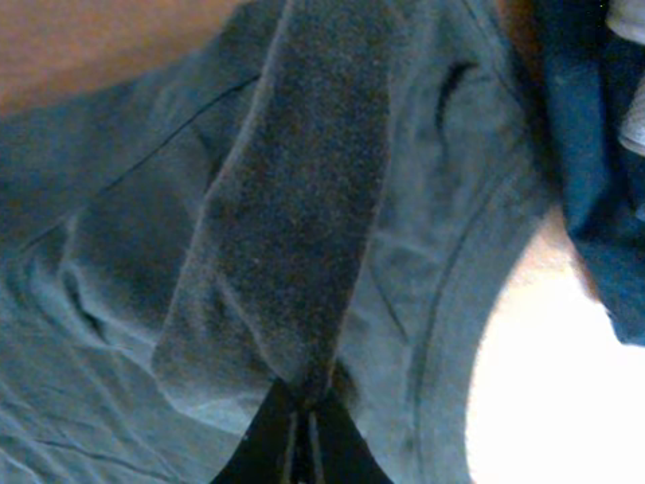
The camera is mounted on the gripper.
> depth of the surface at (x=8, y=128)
about 9.6 inches
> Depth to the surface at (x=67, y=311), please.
about 10.2 inches
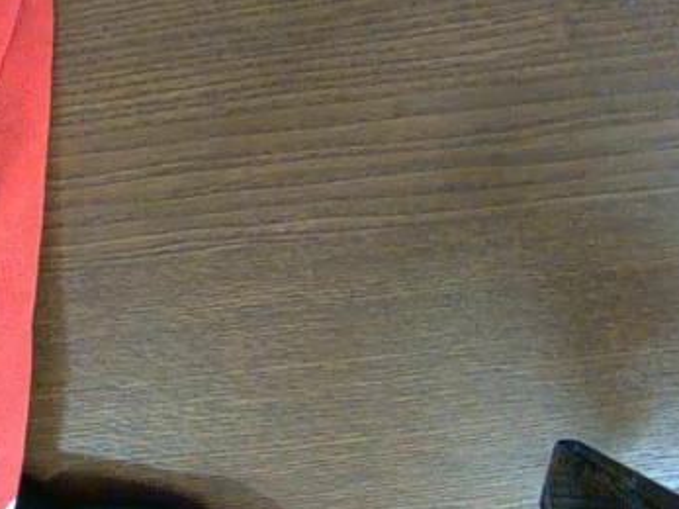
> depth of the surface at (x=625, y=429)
about 9.3 inches
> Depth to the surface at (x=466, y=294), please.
about 8.8 inches
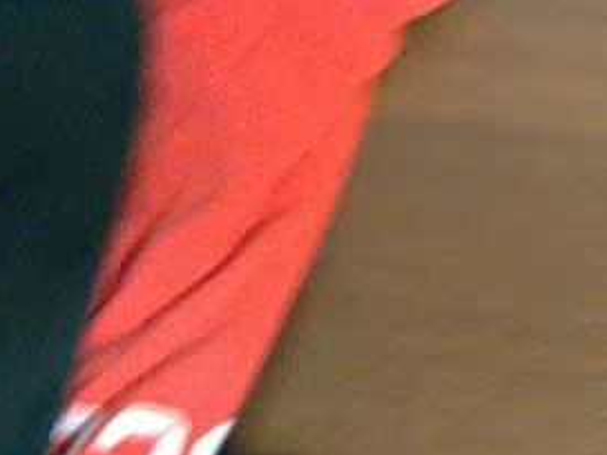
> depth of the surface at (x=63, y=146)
about 14.2 inches
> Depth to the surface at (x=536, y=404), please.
about 12.0 inches
